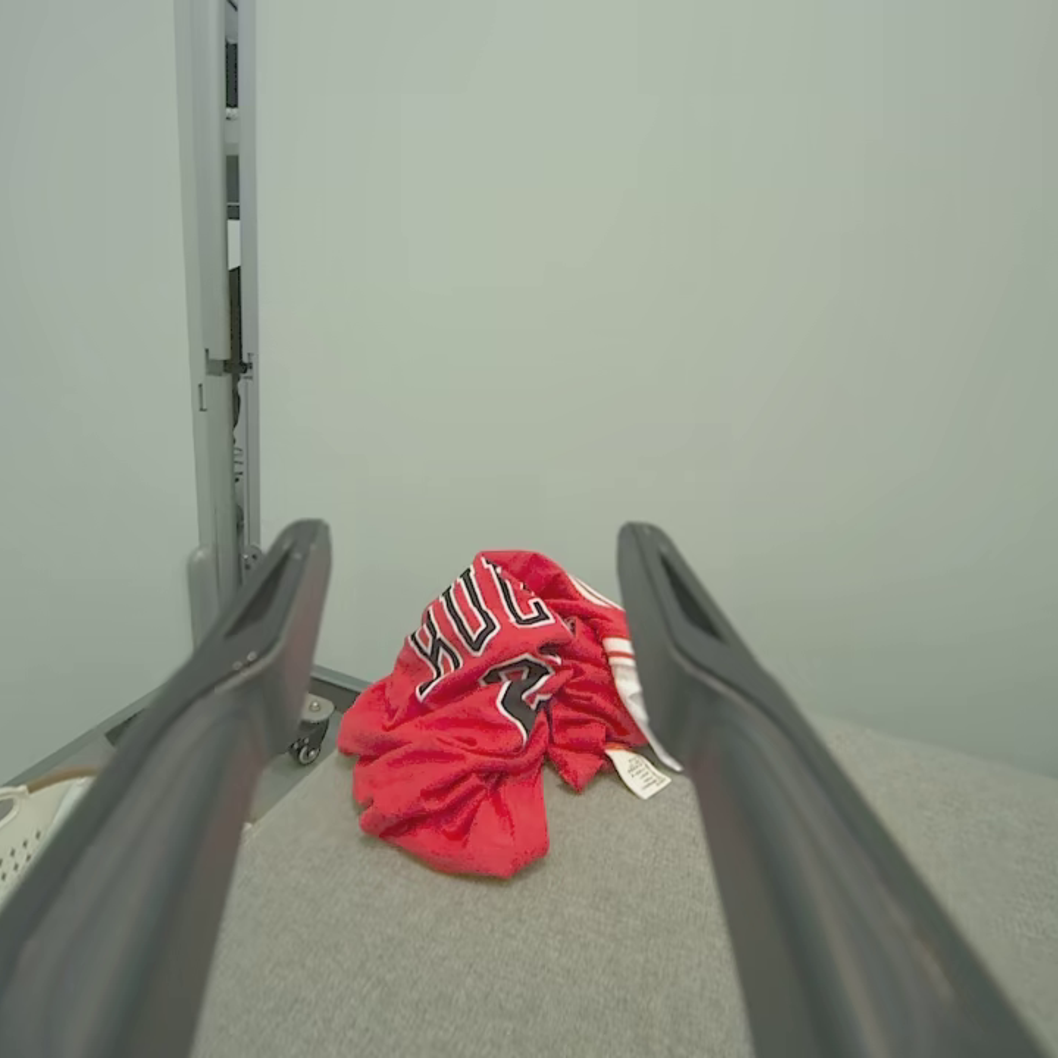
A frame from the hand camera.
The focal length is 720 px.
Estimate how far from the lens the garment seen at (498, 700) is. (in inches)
Its depth is about 15.5 inches.
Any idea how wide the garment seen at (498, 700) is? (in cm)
Approximately 13.3 centimeters.
